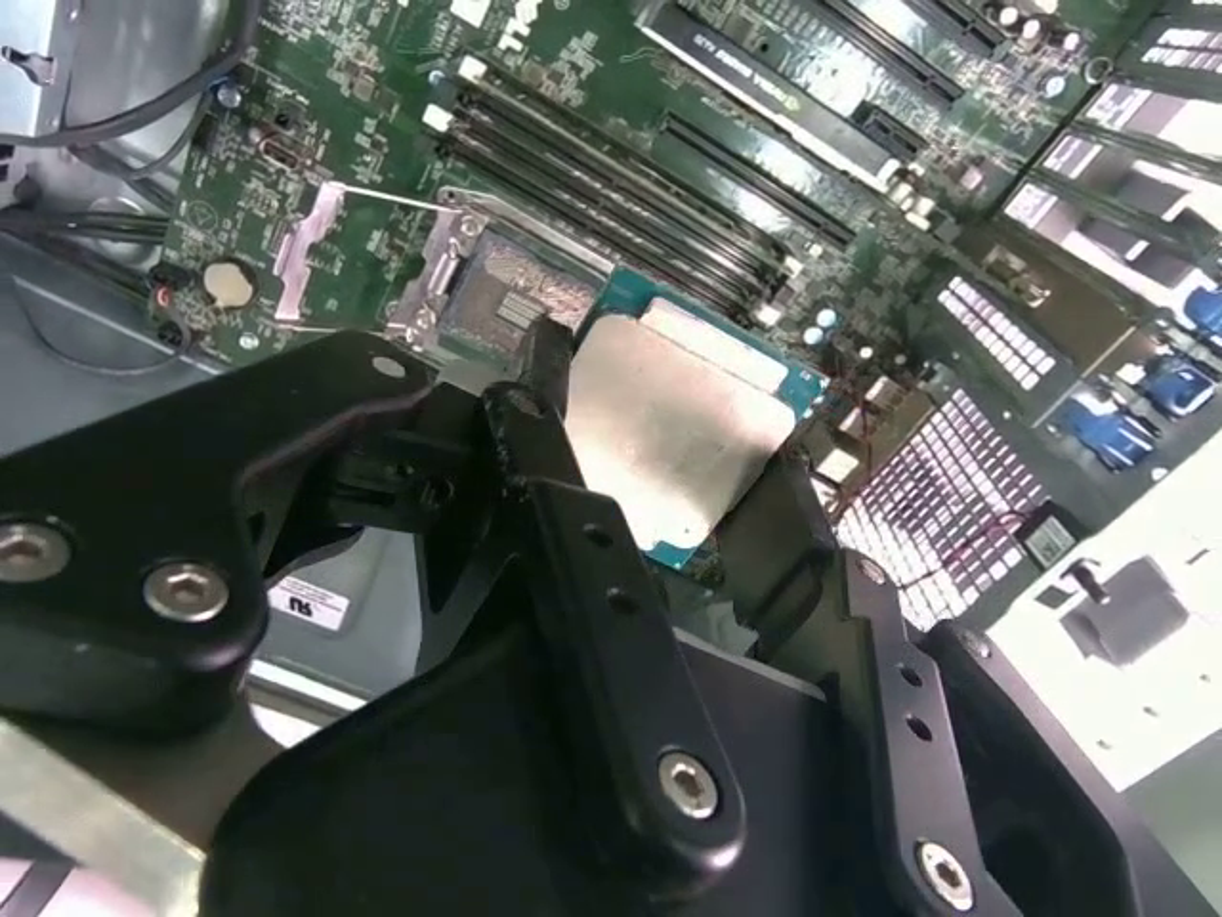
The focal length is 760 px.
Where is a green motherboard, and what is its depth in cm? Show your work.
Pixel: (346, 77)
Opposite edges: (182, 182), (1014, 182)
Size in pixels = 1014 - 182 = 832 px
Actual size ≈ 33.1 cm
Distance = focal length · actual size / size in pixels = 760 · 33.1 / 832 = 30.2 cm
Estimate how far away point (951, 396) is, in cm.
30.6
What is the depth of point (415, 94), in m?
0.28
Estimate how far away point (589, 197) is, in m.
0.30
